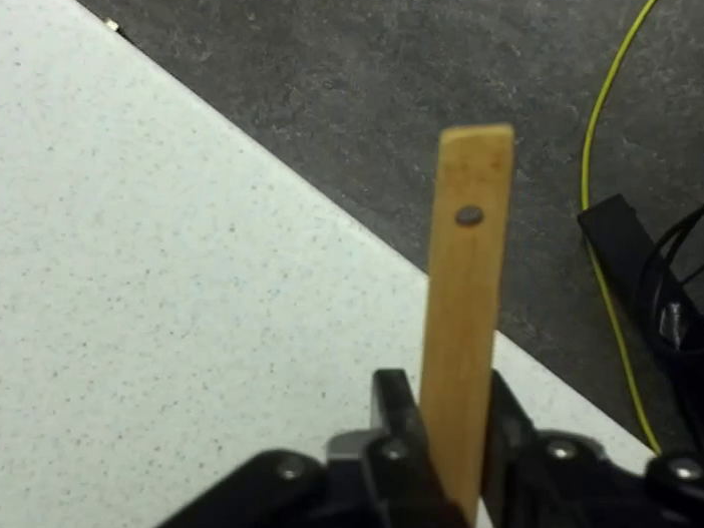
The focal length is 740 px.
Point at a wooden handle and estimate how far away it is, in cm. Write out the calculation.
Pixel: (474, 162)
Opposite edges: (426, 318), (495, 325)
Apparent size = sqrt((495 - 426)^2 + (325 - 318)^2) = 69 px
True size ≈ 1.3 cm
Distance = focal length * true size / apparent size = 740 * 1.3 / 69 = 13.9 cm
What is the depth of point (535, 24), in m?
1.128
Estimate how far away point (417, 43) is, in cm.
116.4
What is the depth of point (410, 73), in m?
1.159
